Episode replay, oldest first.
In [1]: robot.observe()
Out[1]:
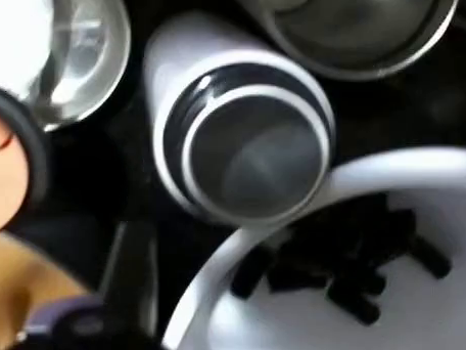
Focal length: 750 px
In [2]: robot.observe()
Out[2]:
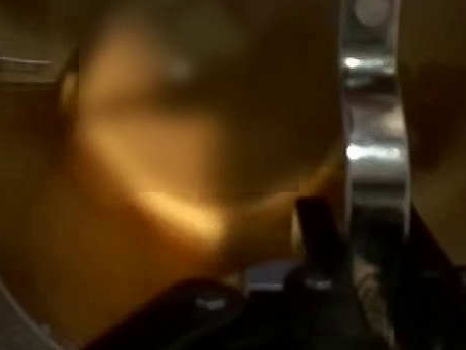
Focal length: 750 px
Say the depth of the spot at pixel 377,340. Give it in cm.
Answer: 10.3
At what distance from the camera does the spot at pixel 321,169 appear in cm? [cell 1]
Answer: 27.9
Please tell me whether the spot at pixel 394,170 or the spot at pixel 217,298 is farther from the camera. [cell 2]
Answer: spot at pixel 394,170
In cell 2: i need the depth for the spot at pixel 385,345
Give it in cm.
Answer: 10.2
